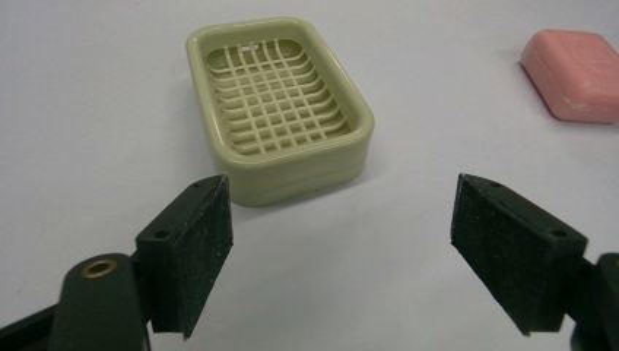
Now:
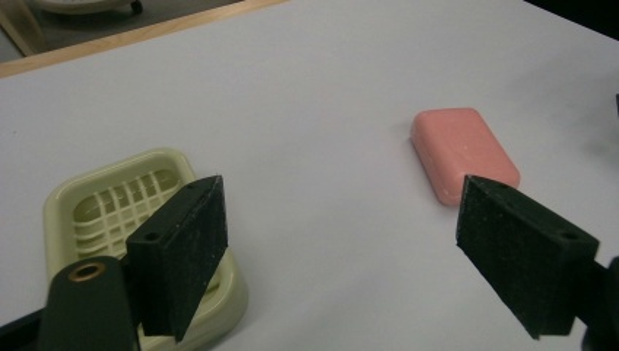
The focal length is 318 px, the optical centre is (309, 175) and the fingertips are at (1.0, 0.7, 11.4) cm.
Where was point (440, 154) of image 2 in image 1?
[563, 65]
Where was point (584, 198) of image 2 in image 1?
out of view
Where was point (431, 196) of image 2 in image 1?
[543, 111]
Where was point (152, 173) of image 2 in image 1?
[277, 40]
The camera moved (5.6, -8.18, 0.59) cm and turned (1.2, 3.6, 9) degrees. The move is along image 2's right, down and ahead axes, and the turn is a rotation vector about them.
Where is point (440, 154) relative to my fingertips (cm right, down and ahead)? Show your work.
Match in image 1: (563, 65)
Lens distortion: small
Without the rotation = (563, 65) rotated by (-1.2, -3.6, -9) degrees = (512, 42)
Disparity in y = 42 - 154 = -112 px
Pixels from centre = 42 - 175 = -133 px
Depth = (focal length * move down - pixels from centre * move ahead) / disparity = (318 * (-8.18) - (-133) * 0.59) / (-112) = (-2601.24 - (-78.47)) / (-112) = -2522.77 / (-112) = 22.5 cm
Right of the camera = (x - centre x) * depth / focal length = (440 - 309) * 22.5 / 318 = 9.3 cm
Down from the camera = (y - centre y) * depth / focal length = (154 - 175) * 22.5 / 318 = -1.5 cm
From the fingertips = (right, down, depth) - fingertips = (9.3, -1.5, 22.5) - (1.0, 0.7, 11.4) = (8.3, -2.2, 11.1) cm
Between the fingers? no
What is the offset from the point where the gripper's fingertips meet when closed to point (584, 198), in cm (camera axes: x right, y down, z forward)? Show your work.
Match in image 1: out of view, so can't triangulate
Depth by eye: about 23.5 cm
Right of the camera: about 20.6 cm
Down from the camera: about 1.7 cm
From the fingertips = (right, down, depth) - fingertips = (20.6, 1.7, 23.5) - (1.0, 0.7, 11.4) = (19.6, 1.0, 12.1) cm
Between the fingers? no
